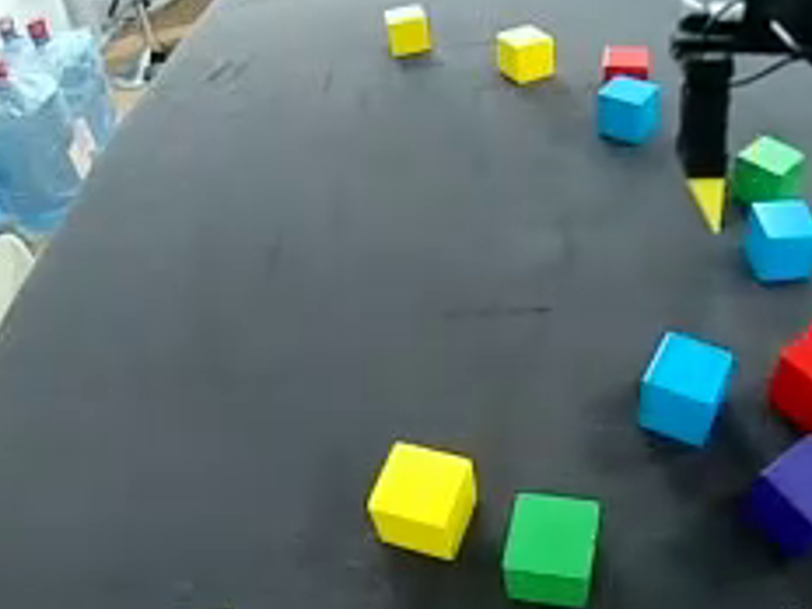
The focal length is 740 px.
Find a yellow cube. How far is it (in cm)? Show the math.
Pixel: (421, 502)
Edges: (376, 486), (470, 513)
Apparent size = √((470 − 376)² + (513 − 486)²) = 98 px
Actual size ≈ 3.6 cm
Distance from the camera = focal length × actual size / apparent size = 740 × 3.6 / 98 = 27.2 cm
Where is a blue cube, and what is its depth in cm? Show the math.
Pixel: (687, 383)
Edges: (665, 436), (701, 341)
Apparent size = √((701 − 665)² + (436 − 341)²) = 102 px
Actual size ≈ 4.2 cm
Distance from the camera = focal length × actual size / apparent size = 740 × 4.2 / 102 = 30.5 cm
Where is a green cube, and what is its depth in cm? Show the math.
Pixel: (554, 530)
Edges: (543, 604), (557, 497)
Apparent size = √((557 − 543)² + (604 − 497)²) = 108 px
Actual size ≈ 3.9 cm
Distance from the camera = focal length × actual size / apparent size = 740 × 3.9 / 108 = 26.7 cm
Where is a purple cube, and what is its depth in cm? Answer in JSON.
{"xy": [810, 484], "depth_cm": 25.2}
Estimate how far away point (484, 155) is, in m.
0.449
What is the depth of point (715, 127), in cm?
32.2
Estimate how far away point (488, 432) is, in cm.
31.5
